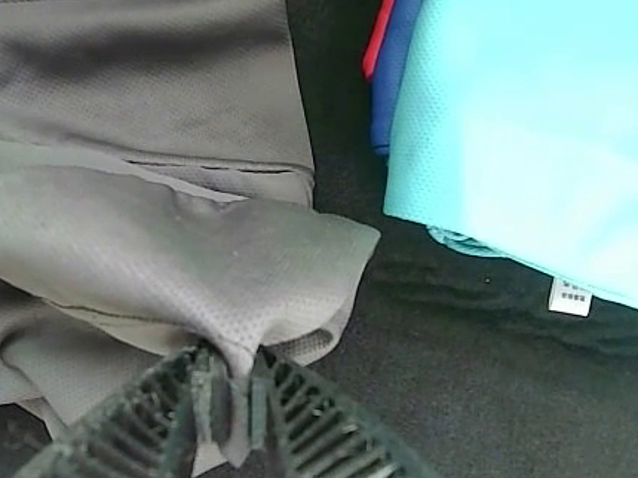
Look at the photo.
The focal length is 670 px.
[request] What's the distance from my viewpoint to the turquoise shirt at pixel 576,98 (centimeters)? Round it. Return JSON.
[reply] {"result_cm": 20}
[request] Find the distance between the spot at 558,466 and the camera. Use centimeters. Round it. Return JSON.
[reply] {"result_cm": 27}
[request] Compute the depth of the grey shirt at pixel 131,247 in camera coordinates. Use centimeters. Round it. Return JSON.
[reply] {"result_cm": 14}
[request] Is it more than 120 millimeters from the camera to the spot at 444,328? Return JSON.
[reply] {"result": true}
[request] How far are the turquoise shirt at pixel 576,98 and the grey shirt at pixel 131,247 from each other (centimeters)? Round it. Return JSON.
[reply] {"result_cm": 13}
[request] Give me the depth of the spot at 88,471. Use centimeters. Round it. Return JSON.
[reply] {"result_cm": 9}
